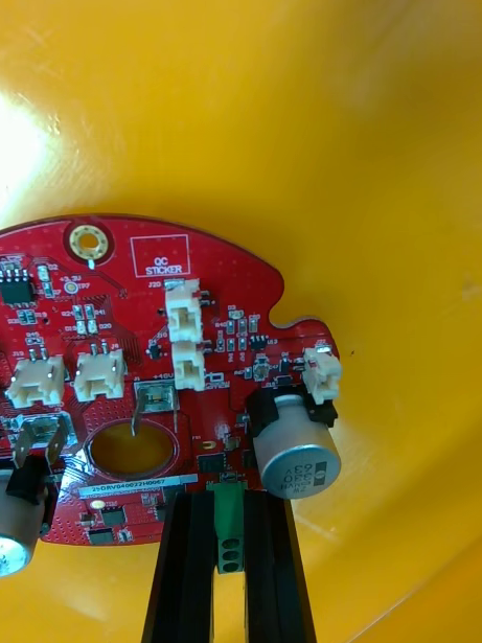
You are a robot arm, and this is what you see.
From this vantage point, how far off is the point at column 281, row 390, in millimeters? The point at column 281, row 390 sits 88 mm from the camera.
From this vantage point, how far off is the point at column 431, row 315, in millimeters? The point at column 431, row 315 sits 99 mm from the camera.
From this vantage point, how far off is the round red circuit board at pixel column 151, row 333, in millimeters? The round red circuit board at pixel column 151, row 333 sits 78 mm from the camera.
